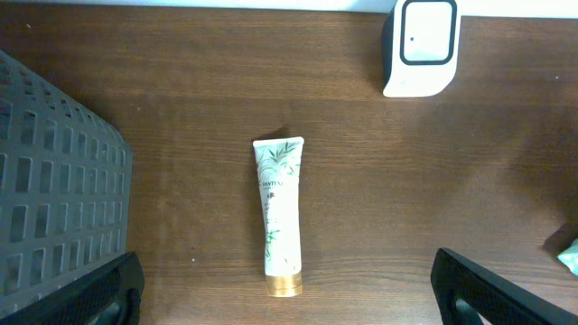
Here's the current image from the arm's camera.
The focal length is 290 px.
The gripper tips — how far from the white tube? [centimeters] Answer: 29.6 centimetres
